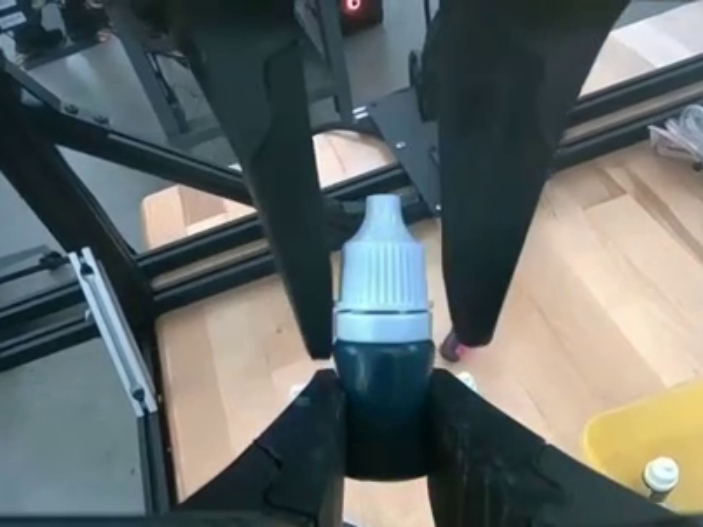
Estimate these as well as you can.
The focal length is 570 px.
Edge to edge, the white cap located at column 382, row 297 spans 14mm.
